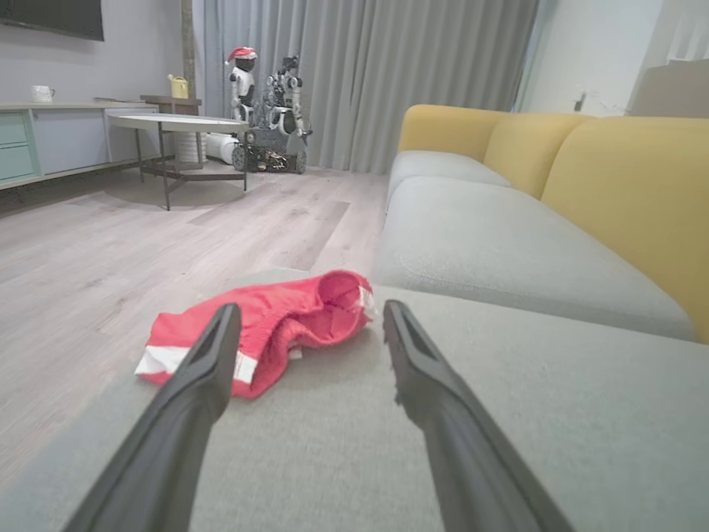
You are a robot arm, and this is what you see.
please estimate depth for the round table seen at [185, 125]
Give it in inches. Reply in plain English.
The camera is separated from the round table seen at [185, 125] by 72.9 inches.
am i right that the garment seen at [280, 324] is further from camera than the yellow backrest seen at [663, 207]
No
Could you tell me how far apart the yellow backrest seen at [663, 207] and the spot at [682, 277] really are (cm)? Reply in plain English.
The Euclidean distance from the yellow backrest seen at [663, 207] to the spot at [682, 277] measures 19.6 centimeters.
